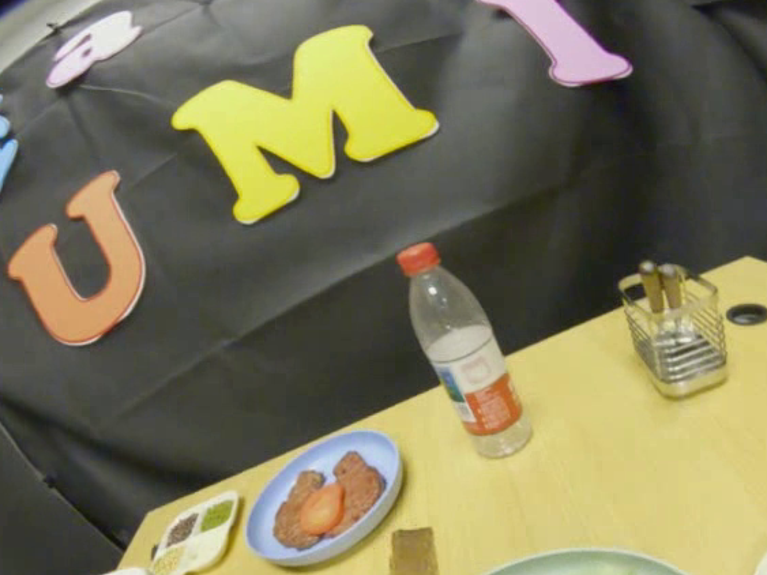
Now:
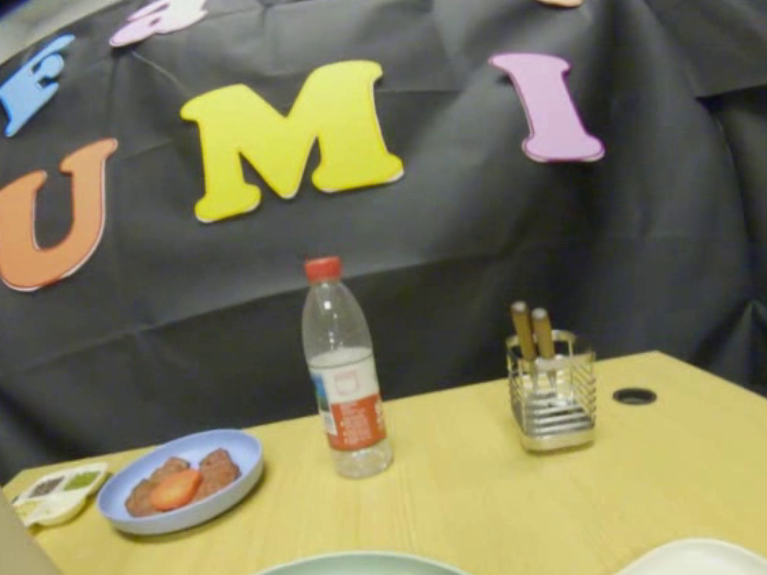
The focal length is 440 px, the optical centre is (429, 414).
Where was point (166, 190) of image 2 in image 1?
[194, 203]
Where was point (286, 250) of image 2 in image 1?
[346, 228]
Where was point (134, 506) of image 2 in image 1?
[284, 534]
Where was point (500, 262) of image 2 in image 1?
[569, 191]
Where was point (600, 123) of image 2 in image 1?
[613, 40]
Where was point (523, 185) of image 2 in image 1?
[566, 112]
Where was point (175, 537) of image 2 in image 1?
[339, 560]
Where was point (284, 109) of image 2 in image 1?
[284, 92]
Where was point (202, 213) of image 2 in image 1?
[243, 215]
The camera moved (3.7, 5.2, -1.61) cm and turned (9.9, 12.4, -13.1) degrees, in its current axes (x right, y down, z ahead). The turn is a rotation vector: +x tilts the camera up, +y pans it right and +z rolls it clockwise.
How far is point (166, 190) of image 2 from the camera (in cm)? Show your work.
Same point in image 1: (194, 203)
Lens distortion: too large to triangulate
Depth by eye ≈ 54.1 cm
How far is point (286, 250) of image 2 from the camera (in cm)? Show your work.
Same point in image 1: (346, 228)
Lens distortion: too large to triangulate
Depth by eye ≈ 63.2 cm
